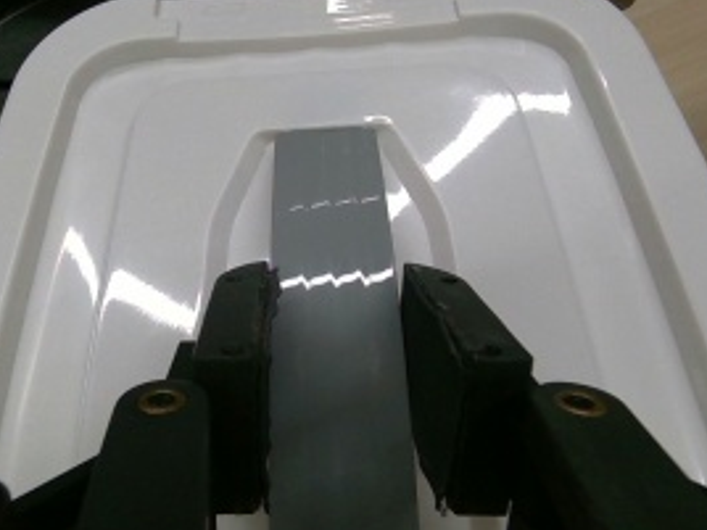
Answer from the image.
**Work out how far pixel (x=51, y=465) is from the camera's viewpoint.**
~13.0 cm

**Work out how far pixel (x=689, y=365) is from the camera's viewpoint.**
~14.3 cm

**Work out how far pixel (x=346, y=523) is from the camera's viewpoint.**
~8.7 cm

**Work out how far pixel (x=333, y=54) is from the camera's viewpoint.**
~21.2 cm

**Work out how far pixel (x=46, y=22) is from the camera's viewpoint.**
~163.9 cm

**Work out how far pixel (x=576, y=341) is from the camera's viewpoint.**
~15.4 cm

